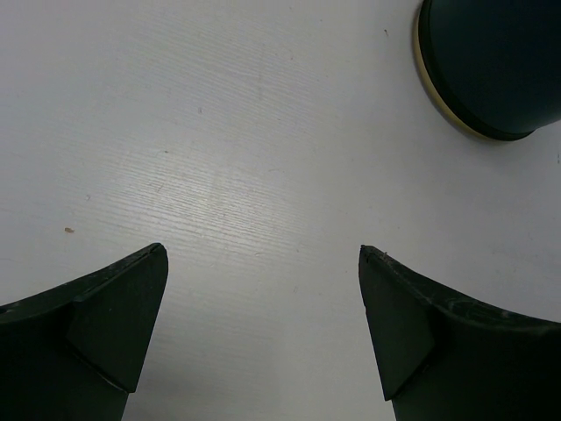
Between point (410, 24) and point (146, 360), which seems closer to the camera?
point (146, 360)

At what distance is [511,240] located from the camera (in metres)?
0.430

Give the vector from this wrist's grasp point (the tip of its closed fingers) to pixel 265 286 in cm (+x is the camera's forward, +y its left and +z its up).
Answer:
(16.6, 0.3, -4.9)

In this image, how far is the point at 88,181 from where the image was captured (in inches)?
11.05

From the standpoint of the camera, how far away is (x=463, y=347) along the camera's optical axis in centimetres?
6.6

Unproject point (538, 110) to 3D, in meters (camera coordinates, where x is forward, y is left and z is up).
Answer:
(0.368, -0.286, 0.111)

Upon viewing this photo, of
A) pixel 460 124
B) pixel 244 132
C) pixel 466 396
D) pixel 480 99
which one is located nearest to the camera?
pixel 466 396

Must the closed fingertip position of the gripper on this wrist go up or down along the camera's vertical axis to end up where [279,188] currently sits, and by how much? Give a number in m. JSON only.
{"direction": "up", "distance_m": 0.042}

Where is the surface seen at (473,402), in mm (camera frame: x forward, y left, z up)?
(67, -39, -37)

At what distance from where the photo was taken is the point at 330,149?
1.191ft

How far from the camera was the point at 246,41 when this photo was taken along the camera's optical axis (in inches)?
13.80

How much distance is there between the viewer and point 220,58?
0.338 m

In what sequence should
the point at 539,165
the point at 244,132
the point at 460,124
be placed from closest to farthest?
the point at 244,132, the point at 460,124, the point at 539,165

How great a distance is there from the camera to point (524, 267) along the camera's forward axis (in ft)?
1.411

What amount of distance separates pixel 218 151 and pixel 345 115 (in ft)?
0.491

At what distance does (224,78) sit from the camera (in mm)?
336

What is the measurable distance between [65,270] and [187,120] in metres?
0.162

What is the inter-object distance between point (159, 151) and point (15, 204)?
11.6 centimetres

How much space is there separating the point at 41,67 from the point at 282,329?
0.305 meters

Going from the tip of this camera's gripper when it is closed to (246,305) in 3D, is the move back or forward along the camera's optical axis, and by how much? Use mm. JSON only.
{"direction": "forward", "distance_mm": 157}

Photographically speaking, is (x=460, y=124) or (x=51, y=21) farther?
(x=460, y=124)

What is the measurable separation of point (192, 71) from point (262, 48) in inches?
3.17

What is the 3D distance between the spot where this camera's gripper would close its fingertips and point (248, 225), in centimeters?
17.1

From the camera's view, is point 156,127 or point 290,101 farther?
point 290,101

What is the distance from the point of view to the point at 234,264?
0.309m

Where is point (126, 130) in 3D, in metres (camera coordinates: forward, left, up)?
(0.297, 0.128, 0.073)

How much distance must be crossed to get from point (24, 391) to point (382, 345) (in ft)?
0.325
